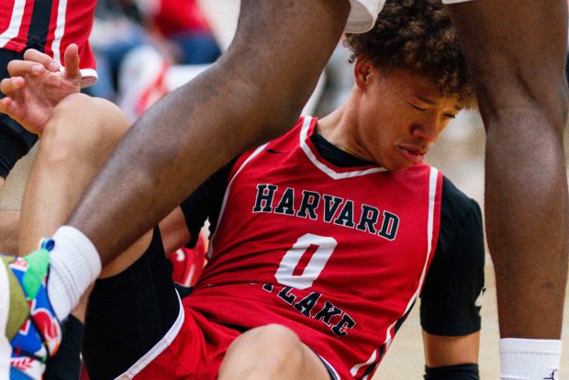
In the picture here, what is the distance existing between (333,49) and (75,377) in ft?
2.72

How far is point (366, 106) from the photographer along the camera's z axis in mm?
4709

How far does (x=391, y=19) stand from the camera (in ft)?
15.4

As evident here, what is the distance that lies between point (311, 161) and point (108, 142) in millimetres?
770

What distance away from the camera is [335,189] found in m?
4.70

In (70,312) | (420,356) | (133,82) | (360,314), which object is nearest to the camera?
(70,312)

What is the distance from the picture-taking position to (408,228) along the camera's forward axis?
15.3 ft

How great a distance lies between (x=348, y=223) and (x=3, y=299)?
4.51ft

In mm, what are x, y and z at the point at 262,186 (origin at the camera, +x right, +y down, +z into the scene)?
(-39, -6, 4743)

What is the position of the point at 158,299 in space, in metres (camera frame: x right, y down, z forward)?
(-0.19, 0.17, 4.14)

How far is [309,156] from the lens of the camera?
4791 millimetres

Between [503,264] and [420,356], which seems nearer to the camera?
[503,264]

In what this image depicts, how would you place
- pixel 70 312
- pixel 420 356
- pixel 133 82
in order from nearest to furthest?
pixel 70 312
pixel 420 356
pixel 133 82

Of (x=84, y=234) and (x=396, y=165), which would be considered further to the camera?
(x=396, y=165)

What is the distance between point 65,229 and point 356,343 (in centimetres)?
101

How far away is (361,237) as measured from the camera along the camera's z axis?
462 centimetres

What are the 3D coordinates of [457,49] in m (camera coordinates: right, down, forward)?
(0.29, -0.23, 4.54)

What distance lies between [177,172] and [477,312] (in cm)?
124

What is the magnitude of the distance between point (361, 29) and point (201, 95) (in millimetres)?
512

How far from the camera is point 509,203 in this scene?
413cm

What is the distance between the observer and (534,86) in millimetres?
4158

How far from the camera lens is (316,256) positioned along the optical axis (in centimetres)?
460
